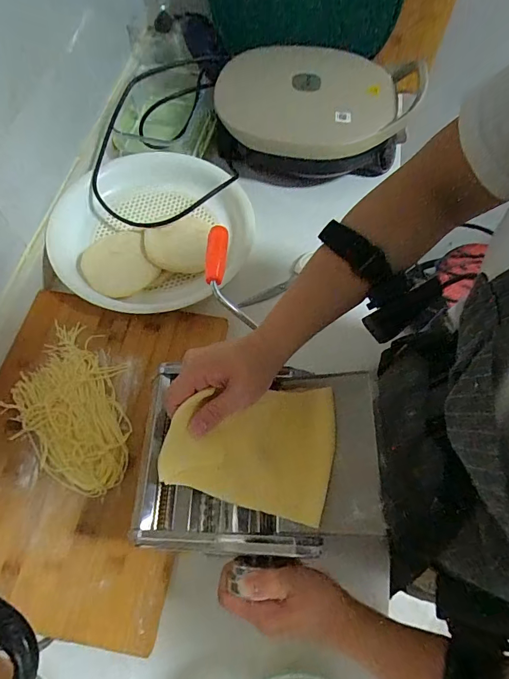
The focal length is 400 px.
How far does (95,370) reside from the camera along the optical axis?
1.740ft

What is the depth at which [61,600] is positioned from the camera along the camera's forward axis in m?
0.421

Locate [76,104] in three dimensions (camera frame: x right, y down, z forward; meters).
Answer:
(-0.440, -0.582, 0.986)

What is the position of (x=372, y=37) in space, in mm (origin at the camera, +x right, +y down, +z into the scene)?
(220, -563, 744)

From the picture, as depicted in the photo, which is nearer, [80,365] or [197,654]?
[197,654]

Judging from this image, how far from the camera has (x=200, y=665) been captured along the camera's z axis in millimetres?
414

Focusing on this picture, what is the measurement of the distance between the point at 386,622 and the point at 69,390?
0.429 metres

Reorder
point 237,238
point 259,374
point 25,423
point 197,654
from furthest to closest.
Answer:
point 237,238 → point 25,423 → point 197,654 → point 259,374

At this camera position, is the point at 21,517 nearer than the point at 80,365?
Yes

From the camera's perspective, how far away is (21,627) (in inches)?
11.38

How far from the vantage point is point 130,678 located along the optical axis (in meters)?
0.409

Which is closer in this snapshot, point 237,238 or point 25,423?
point 25,423

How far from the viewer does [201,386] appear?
34.5 cm

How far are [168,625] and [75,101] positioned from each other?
109.8cm

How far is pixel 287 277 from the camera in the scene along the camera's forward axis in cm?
61.5

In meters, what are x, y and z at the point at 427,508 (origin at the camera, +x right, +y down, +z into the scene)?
(0.149, 0.146, 0.344)

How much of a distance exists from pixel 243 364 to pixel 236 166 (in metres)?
0.491

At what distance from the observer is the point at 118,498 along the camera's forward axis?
0.466 metres

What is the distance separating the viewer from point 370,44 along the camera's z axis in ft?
2.484

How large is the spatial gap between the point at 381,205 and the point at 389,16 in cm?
60.8

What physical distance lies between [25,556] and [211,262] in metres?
0.383

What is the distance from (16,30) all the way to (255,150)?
0.369 meters

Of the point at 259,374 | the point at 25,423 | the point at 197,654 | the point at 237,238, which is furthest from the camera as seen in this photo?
the point at 237,238
